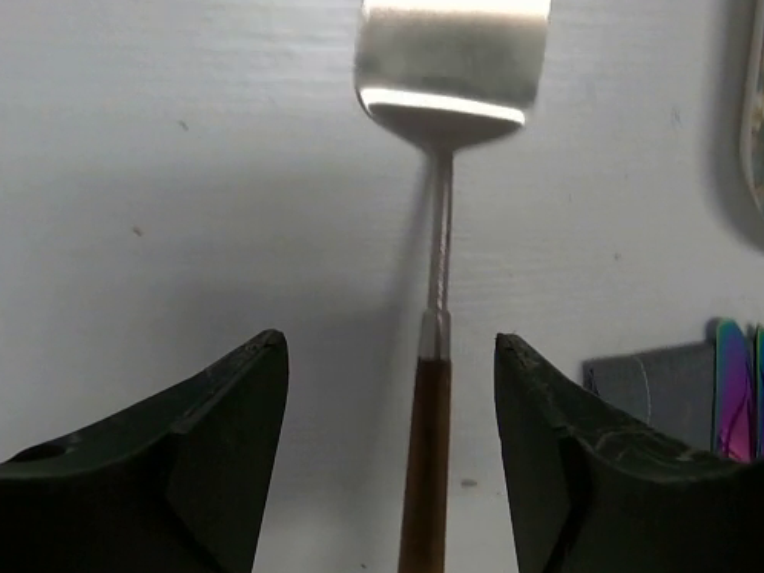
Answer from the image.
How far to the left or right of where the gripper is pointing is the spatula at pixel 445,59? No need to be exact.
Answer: 16 millimetres right
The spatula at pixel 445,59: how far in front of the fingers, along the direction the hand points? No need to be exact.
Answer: about 93 millimetres
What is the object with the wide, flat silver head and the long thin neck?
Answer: It is a metal spatula with a brown handle.
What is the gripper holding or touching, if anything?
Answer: The gripper doesn't appear to be holding anything, as its jaws are open with a gap on either side of the handle between them.
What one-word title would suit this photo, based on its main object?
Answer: Spatula
